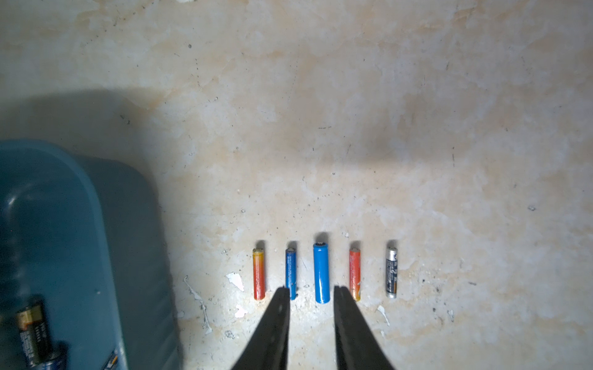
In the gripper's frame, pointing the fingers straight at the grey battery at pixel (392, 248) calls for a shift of 0.08 m to the right and 0.05 m down.
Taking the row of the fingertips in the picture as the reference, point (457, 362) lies below it.
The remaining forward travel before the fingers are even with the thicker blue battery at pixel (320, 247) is 0.08 m.
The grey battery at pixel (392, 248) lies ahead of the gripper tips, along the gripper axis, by 0.08 m.
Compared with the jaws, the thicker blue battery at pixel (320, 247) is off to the right.
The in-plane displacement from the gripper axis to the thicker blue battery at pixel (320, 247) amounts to 0.02 m to the right and 0.04 m down.
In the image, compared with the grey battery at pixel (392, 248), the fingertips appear lower.
